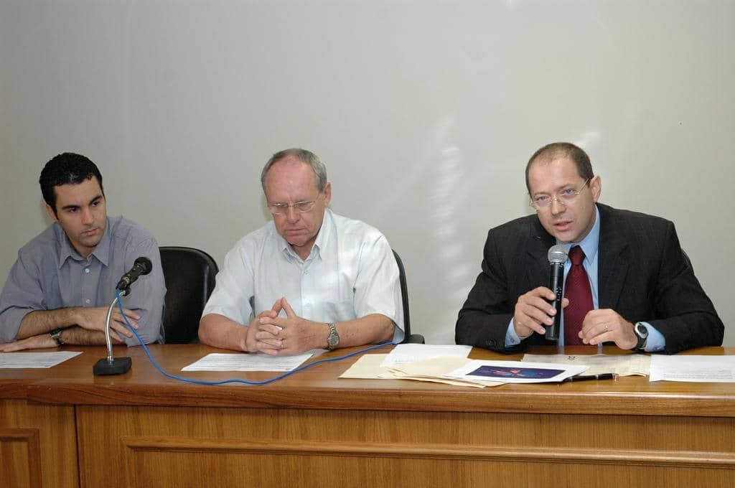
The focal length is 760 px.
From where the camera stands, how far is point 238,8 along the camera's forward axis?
3836 mm

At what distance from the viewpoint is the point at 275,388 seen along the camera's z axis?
2.06m

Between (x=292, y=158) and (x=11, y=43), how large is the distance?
217 centimetres

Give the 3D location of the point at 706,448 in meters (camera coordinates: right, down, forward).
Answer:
(0.82, 0.49, 1.84)

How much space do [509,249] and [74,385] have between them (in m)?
1.51

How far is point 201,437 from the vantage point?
2.13m

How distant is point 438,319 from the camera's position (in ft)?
12.6

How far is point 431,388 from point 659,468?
585 millimetres

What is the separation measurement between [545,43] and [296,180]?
58.4 inches

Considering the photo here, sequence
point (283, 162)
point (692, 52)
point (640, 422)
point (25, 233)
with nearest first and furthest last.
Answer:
point (640, 422) → point (283, 162) → point (692, 52) → point (25, 233)

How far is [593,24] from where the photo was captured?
3.51 m

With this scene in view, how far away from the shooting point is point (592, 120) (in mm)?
3543

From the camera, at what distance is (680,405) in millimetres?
1813

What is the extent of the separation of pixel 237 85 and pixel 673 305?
238cm

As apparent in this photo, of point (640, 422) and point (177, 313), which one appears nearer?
point (640, 422)

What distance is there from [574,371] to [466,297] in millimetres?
1782

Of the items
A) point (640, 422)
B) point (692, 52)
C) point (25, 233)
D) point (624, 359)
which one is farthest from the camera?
point (25, 233)

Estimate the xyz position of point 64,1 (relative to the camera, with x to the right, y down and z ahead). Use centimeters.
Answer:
(-160, -128, 404)

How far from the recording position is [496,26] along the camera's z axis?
3.60m

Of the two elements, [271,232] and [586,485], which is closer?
[586,485]

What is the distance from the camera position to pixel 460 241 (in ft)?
12.3

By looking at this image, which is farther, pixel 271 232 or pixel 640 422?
pixel 271 232

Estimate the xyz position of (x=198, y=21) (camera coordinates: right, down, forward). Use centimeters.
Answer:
(-86, -113, 389)
